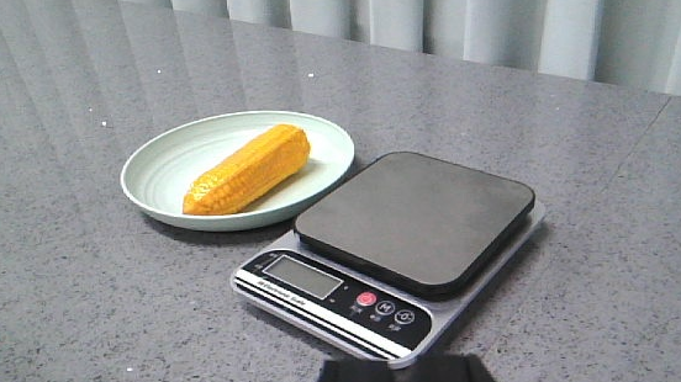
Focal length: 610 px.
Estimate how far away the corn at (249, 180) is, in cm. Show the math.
Actual size ≈ 4.3 cm
Opposite edges: (231, 154), (259, 195)
Apparent size = sqrt((259 - 231)^2 + (195 - 154)^2) = 50 px
Depth = focal length * actual size / apparent size = 610 * 4.3 / 50 = 52.5 cm
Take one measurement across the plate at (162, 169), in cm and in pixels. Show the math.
Actual size ≈ 19.5 cm
Opposite edges: (123, 192), (353, 150)
Apparent size = sqrt((353 - 123)^2 + (192 - 150)^2) = 234 px
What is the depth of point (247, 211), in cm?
50.7
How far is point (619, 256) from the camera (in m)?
0.444
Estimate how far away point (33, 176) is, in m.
0.569
